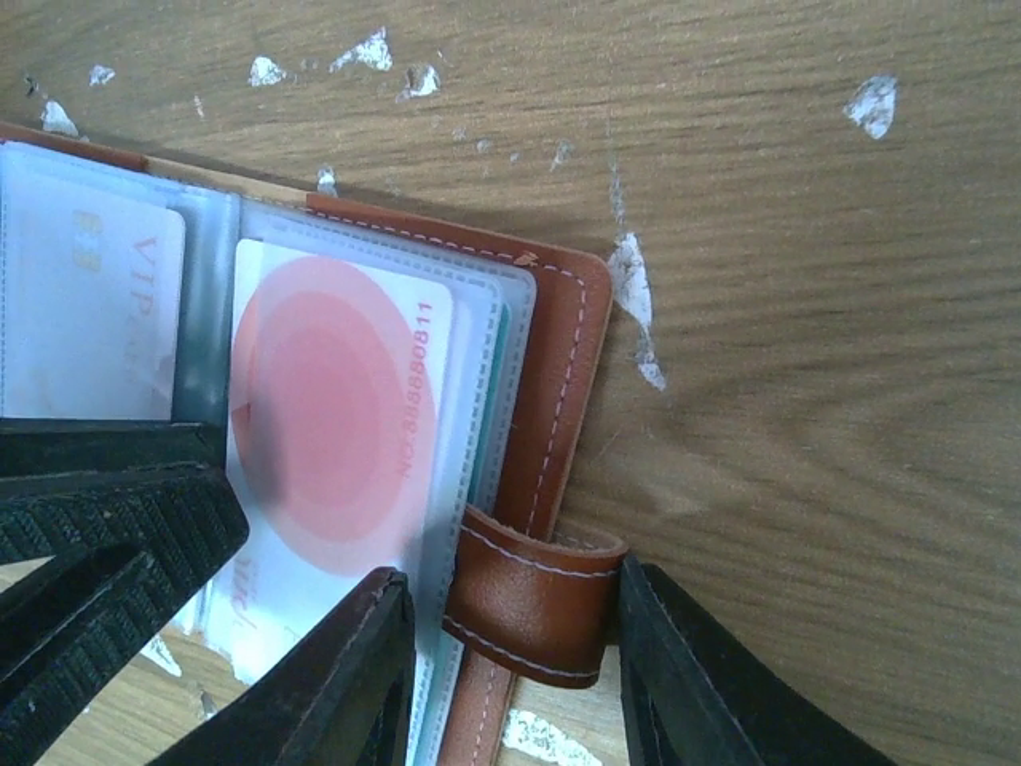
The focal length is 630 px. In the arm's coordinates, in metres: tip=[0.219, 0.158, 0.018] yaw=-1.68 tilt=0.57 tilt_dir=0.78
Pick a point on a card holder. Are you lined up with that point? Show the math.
Card holder: at (533, 591)
Going straight down, the gripper lands at: (516, 600)
Error right in the image ≈ 0.006 m
Error up in the image ≈ 0.005 m
Image right, in the arm's axes = (cos(yaw), sin(yaw)) = (cos(-1.68), sin(-1.68)) = (-0.109, -0.994)
Image up, in the arm's axes = (-sin(yaw), cos(yaw)) = (0.994, -0.109)
Move = error right * image right + error up * image up = 0.006 * (-0.109, -0.994) + 0.005 * (0.994, -0.109) = (0.004, -0.007) m
New position = tip + move = (0.219, 0.158) + (0.004, -0.007) = (0.223, 0.151) m
Distance to move = sqrt(0.004^2 + (-0.007)^2) = 0.008 m
Lined up (within 0.02 m)? 0.008 < 0.02, so yes
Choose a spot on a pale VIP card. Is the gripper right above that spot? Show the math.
Pale VIP card: at (93, 256)
Going straight down, the gripper lands at: (516, 600)
Error right in the image ≈ -0.093 m
Error up in the image ≈ 0.057 m
Image right, in the arm's axes = (cos(yaw), sin(yaw)) = (cos(-1.68), sin(-1.68)) = (-0.109, -0.994)
Image up, in the arm's axes = (-sin(yaw), cos(yaw)) = (0.994, -0.109)
Move = error right * image right + error up * image up = -0.093 * (-0.109, -0.994) + 0.057 * (0.994, -0.109) = (0.067, 0.086) m
New position = tip + move = (0.219, 0.158) + (0.067, 0.086) = (0.286, 0.244) m
Distance to move = sqrt(0.067^2 + 0.086^2) = 0.109 m
Lined up (within 0.02 m)? 0.109 >= 0.02, so no
